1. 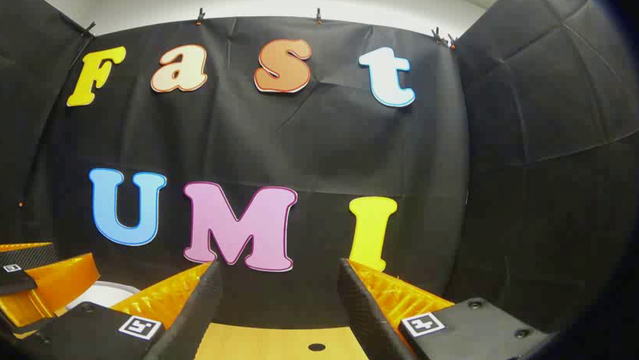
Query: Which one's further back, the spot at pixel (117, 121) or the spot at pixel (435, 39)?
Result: The spot at pixel (435, 39).
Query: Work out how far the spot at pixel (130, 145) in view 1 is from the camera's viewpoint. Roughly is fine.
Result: 25 in.
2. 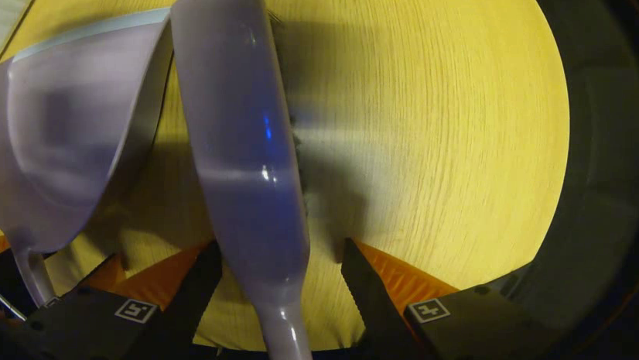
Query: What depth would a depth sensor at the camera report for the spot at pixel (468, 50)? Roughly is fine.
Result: 5 in.
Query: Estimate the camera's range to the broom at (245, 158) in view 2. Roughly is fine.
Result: 3 in.
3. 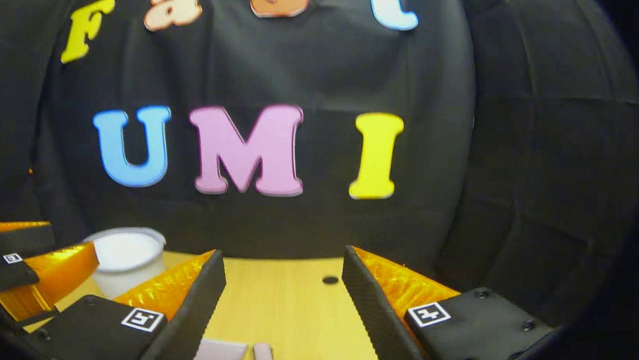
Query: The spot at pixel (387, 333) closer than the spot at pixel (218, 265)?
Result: Yes.
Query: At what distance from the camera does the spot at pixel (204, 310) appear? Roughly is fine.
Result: 4 in.
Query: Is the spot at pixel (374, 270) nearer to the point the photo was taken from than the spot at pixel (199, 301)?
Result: No.
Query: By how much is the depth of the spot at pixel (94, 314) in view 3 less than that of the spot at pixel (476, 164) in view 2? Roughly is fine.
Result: 4 in.
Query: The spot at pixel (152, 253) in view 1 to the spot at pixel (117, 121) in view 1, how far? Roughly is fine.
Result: 20 in.
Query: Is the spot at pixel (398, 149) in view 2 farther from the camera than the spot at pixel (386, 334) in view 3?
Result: Yes.
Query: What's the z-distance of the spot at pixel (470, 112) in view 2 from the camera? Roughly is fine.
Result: 6 in.
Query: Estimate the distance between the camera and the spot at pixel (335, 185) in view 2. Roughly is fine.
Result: 6 in.
